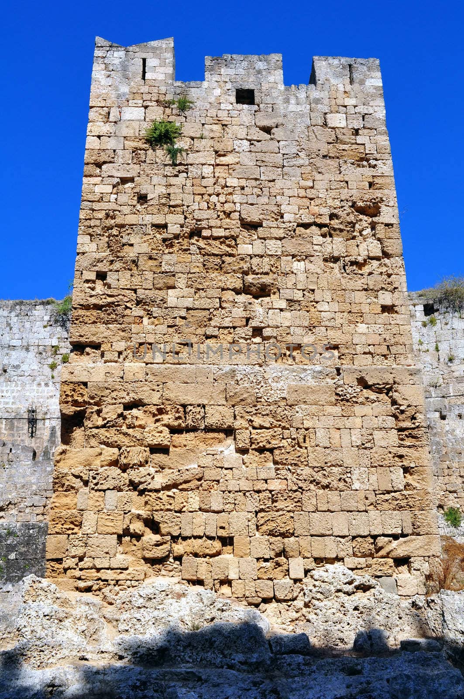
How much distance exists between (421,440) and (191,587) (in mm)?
2708

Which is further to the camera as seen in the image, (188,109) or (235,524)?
(188,109)

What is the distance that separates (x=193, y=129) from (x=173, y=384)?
302 centimetres

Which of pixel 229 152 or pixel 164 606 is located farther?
pixel 229 152

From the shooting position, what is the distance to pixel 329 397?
257 inches

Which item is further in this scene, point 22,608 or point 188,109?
point 188,109

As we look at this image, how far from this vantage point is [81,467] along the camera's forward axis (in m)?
6.16

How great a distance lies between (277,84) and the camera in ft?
24.8

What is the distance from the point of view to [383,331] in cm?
680

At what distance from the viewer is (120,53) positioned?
7574 millimetres

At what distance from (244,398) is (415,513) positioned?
2018 mm

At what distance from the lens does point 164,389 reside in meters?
6.41

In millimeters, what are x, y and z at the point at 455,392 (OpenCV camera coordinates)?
(4549, 884, 12945)

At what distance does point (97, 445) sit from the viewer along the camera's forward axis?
626 cm

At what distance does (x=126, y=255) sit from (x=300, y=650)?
13.8ft

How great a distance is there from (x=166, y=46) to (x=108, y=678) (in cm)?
672

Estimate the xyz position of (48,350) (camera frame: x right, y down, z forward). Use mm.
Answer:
(-4000, 14, 13875)

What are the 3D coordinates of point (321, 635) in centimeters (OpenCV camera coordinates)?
(79, 253, 561)

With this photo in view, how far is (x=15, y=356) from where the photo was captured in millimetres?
13773

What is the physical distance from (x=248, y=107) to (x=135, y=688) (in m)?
6.07

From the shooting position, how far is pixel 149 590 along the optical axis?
5699 millimetres
